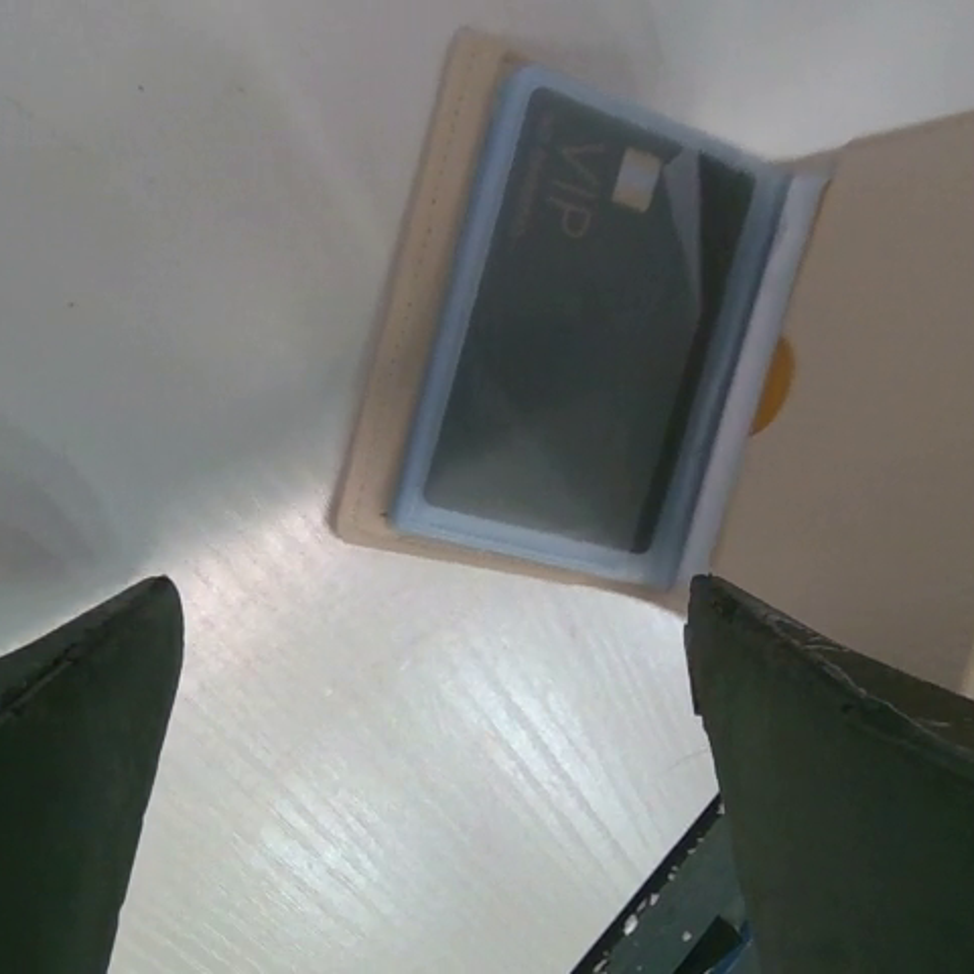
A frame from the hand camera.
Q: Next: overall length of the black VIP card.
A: ~3.6 inches
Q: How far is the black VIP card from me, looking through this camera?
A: ~7.7 inches
